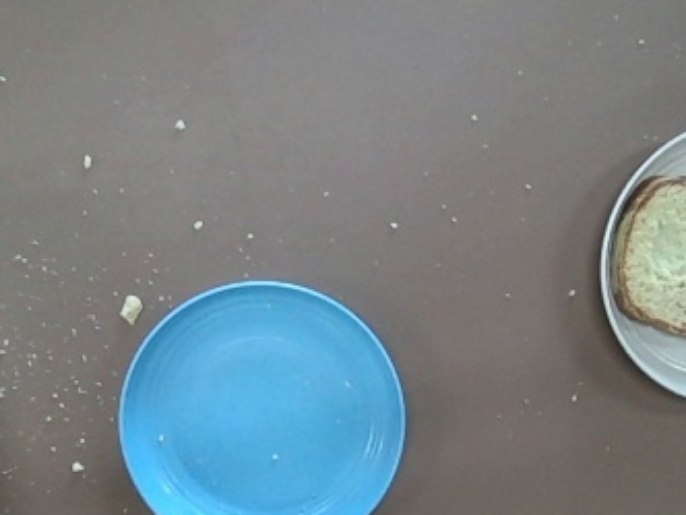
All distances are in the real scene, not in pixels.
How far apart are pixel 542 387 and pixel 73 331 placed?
0.339 metres

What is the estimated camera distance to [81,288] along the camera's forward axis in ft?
1.825

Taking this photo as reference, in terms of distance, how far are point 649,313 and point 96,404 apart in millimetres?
393

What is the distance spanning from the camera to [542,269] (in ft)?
1.902

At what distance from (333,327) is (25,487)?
0.252 meters

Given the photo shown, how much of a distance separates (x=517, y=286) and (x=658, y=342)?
107mm

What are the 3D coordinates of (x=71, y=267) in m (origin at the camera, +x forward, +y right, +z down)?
(0.555, -0.191, 0.007)

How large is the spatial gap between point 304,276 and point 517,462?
206mm

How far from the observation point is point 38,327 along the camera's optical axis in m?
0.554

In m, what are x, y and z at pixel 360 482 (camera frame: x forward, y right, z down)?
(0.557, 0.013, 0.160)

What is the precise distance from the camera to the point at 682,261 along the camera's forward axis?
568 mm

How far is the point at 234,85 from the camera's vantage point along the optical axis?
56.3cm

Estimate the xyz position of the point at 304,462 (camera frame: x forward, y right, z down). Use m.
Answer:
(0.562, -0.027, 0.147)

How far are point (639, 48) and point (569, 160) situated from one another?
3.51 inches

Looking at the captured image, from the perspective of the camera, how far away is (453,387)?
1.889 feet

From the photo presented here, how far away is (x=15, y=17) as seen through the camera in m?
0.552

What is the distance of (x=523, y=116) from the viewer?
578mm

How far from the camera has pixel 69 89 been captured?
55.5cm
